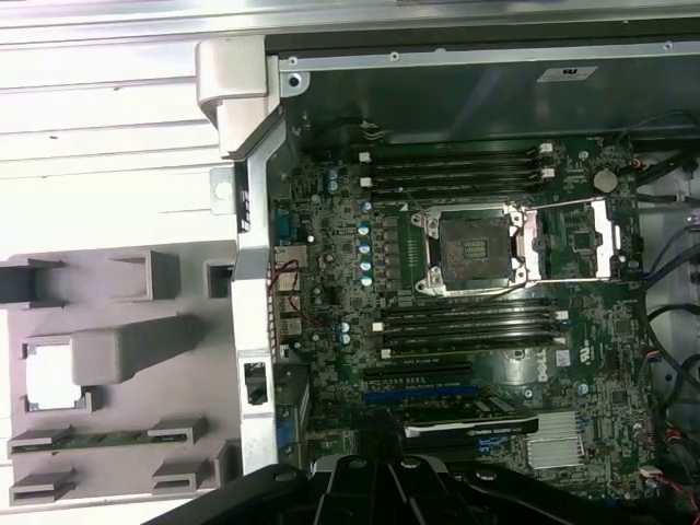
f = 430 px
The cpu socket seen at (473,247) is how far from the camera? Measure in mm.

The camera is 360 mm from the cpu socket seen at (473,247).

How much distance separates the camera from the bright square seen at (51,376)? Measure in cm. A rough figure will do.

It's roughly 35 cm from the lens.

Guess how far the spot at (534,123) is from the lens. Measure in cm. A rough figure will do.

It's 33 cm away.

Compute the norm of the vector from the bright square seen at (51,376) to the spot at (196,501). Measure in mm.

328 mm

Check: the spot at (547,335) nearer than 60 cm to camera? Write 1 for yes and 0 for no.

1

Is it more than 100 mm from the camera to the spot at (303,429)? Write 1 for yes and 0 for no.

1

